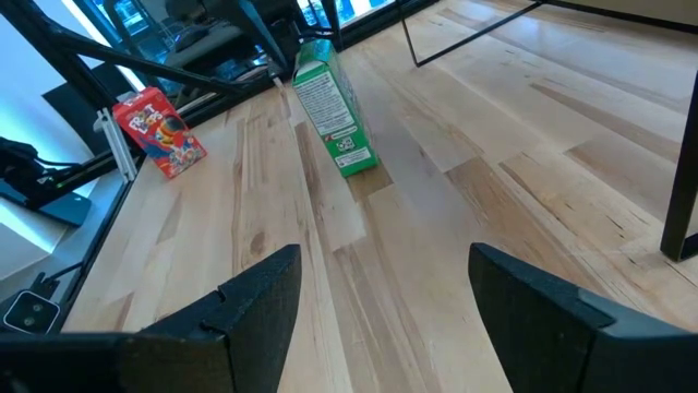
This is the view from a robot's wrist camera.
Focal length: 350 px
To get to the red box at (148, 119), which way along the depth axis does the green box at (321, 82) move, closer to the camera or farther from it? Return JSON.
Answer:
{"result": "farther"}
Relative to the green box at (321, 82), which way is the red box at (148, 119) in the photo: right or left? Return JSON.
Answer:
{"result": "left"}
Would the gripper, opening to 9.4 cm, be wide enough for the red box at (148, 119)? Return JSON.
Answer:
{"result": true}
